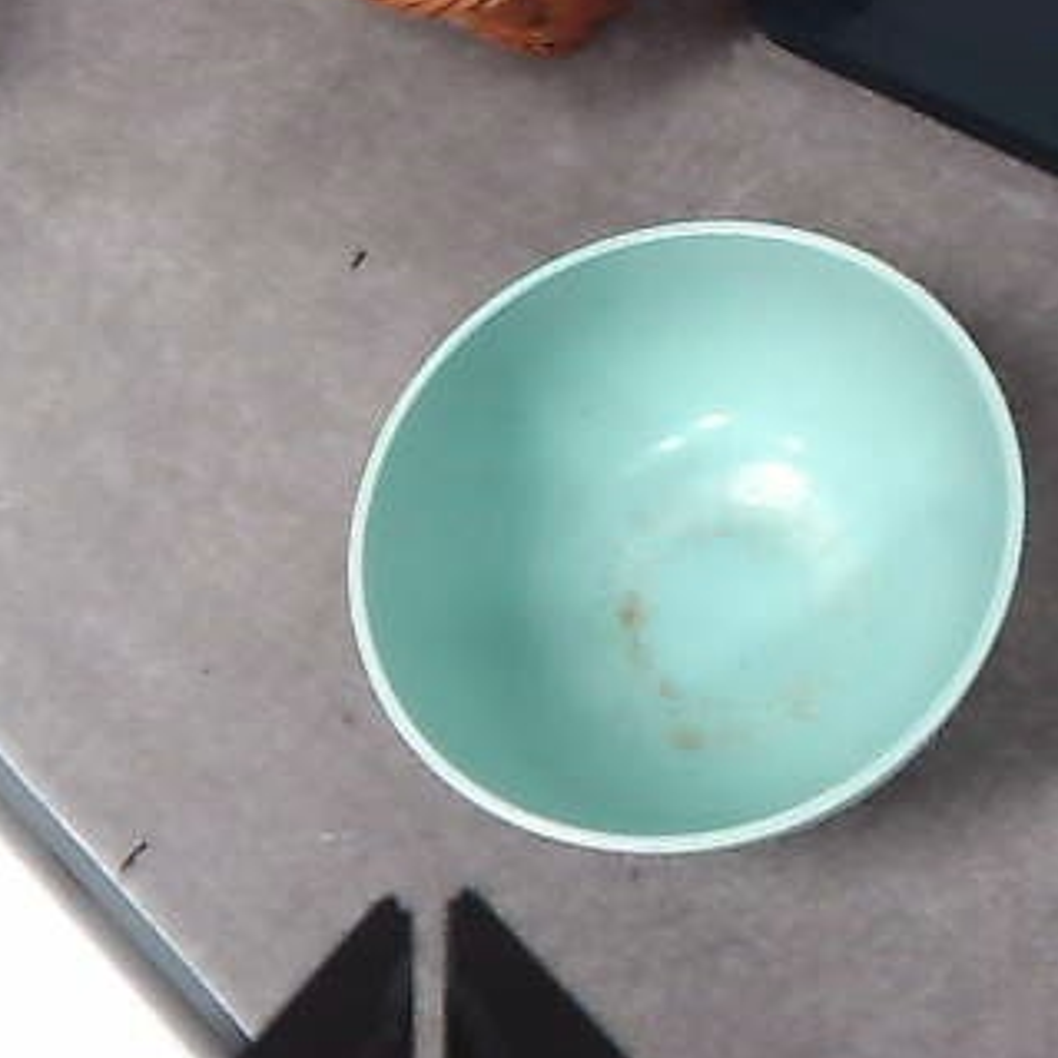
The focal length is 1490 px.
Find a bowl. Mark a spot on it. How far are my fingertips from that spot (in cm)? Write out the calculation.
Where the fingertips would meet: at (432, 945), depth ≈ 12.3 cm
Bowl: at (684, 525), depth ≈ 31.9 cm
Ahead = object depth - fingertip depth = 31.9 - 12.3 = 19.6 cm
Right of the fingertips ≈ 5.5 cm
Down from the fingertips ≈ -4.3 cm
Straight-line distance = √(ahead² + right² + down²) = √(19.6² + 5.5² + (-4.3)²) = 20.8 cm
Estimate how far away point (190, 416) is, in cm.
38.3
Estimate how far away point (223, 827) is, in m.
0.339
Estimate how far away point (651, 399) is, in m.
0.314
